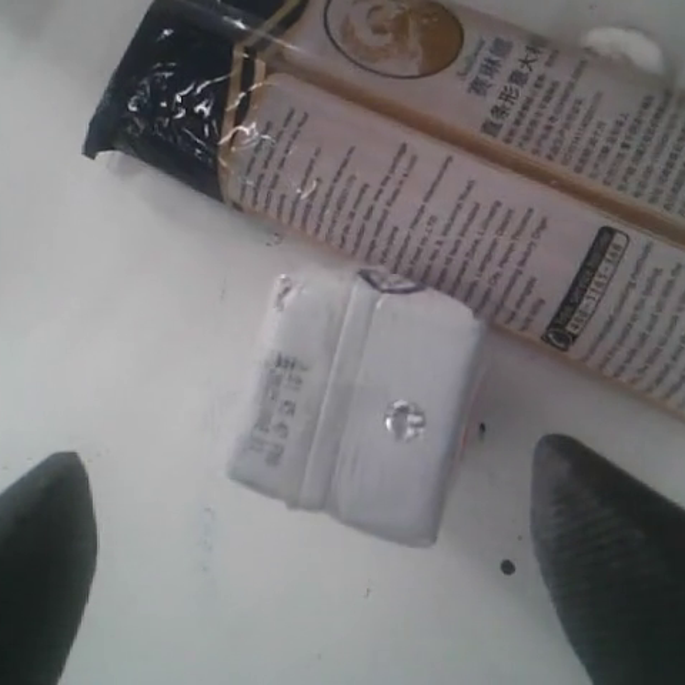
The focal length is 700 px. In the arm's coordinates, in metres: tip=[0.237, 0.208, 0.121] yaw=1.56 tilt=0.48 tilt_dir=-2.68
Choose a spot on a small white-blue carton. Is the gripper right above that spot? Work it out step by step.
Small white-blue carton: pixel (357, 406)
Where the gripper would land: (318, 496)
Offset right in the picture ≈ 0.007 m
Offset up in the picture ≈ 0.017 m
Picture right, in the arm's axes = (cos(yaw), sin(yaw)) = (cos(1.56), sin(1.56)) = (0.011, 1.000)
Picture up, in the arm's axes = (-sin(yaw), cos(yaw)) = (-1.000, 0.011)
Move = offset right × picture right + offset up × picture up = 0.007 × (0.011, 1.000) + 0.017 × (-1.000, 0.011) = (-0.017, 0.007) m
Target = tip + move = (0.237, 0.208) + (-0.017, 0.007) = (0.220, 0.215) m
Length of the move = √((-0.017)² + 0.007²) = 0.018 m
Lined up (within 0.02 m)? 0.018 < 0.02, so yes
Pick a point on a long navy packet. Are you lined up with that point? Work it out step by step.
Long navy packet: pixel (484, 216)
Where the gripper would land: (318, 496)
Offset right in the picture ≈ 0.033 m
Offset up in the picture ≈ 0.067 m
Picture right, in the arm's axes = (cos(yaw), sin(yaw)) = (cos(1.56), sin(1.56)) = (0.011, 1.000)
Picture up, in the arm's axes = (-sin(yaw), cos(yaw)) = (-1.000, 0.011)
Move = offset right × picture right + offset up × picture up = 0.033 × (0.011, 1.000) + 0.067 × (-1.000, 0.011) = (-0.067, 0.034) m
Target = tip + move = (0.237, 0.208) + (-0.067, 0.034) = (0.170, 0.242) m
Length of the move = √((-0.067)² + 0.034²) = 0.075 m
Lined up (within 0.02 m)? 0.075 ≥ 0.02, so no
